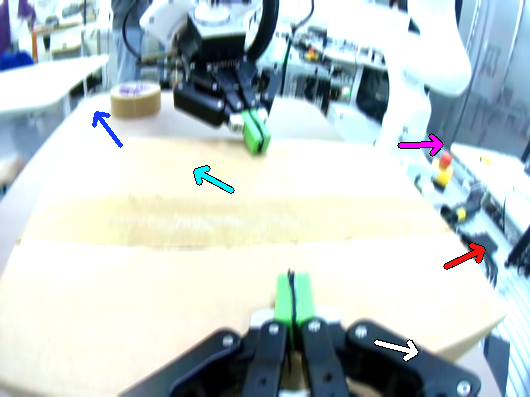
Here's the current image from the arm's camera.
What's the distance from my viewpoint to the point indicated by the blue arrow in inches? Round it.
Its depth is about 22 in.
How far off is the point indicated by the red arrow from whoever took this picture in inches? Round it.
I'd say 22 in.
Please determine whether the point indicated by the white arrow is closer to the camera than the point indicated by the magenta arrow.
Yes
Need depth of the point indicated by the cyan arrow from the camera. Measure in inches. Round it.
That's 9 in.
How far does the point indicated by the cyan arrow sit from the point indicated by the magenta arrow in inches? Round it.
145 in or so.
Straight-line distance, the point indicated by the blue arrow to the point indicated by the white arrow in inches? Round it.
Best guess: 27 in.
